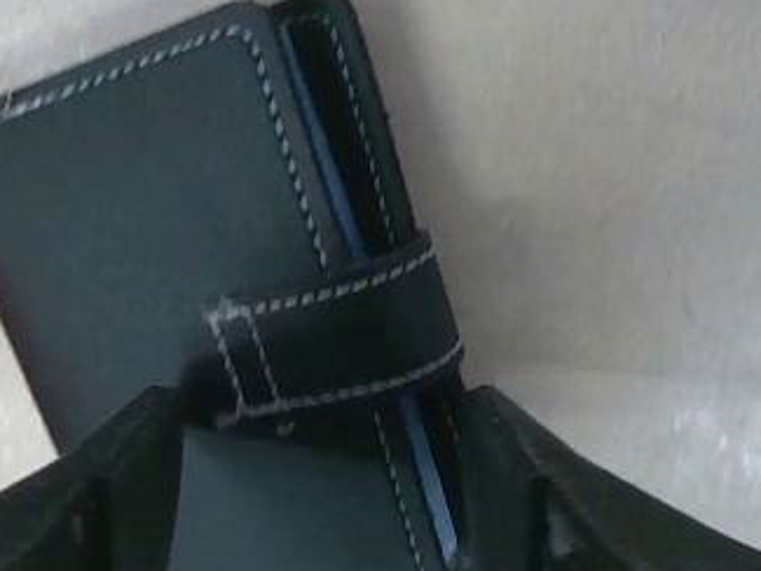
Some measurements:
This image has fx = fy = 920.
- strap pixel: (336, 342)
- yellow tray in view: no
